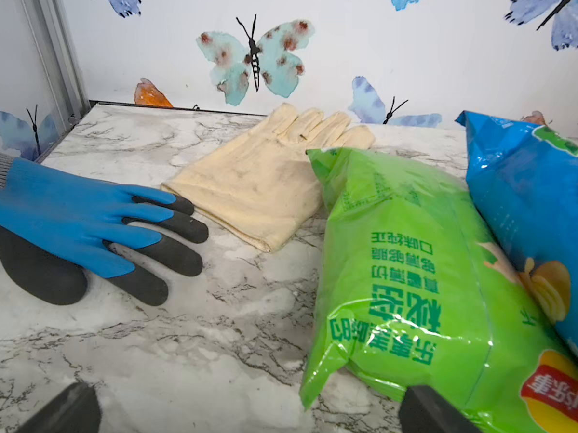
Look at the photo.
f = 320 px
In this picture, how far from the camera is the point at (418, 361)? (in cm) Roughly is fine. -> 16 centimetres
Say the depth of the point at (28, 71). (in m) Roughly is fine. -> 0.36 metres
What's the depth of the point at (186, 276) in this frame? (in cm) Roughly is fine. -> 24 centimetres
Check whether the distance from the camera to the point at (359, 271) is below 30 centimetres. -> yes
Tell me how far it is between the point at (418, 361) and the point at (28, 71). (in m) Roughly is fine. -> 0.49 metres
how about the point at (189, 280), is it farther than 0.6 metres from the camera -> no
